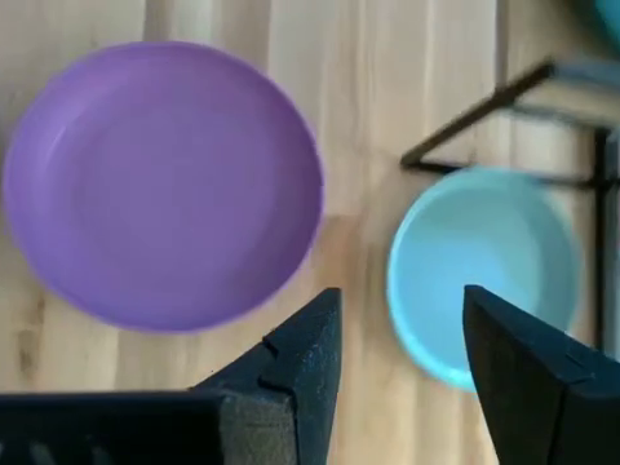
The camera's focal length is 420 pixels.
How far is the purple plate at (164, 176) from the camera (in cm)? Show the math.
Real size ≈ 19.6 cm
Opposite edges: (163, 43), (163, 330)
Size in pixels = 330 - 43 = 287 px
Distance from the camera = focal length · real size / size in pixels = 420 · 19.6 / 287 = 28.7 cm
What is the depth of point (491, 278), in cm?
37.4
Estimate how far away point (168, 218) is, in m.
0.299
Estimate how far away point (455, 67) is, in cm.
37.5
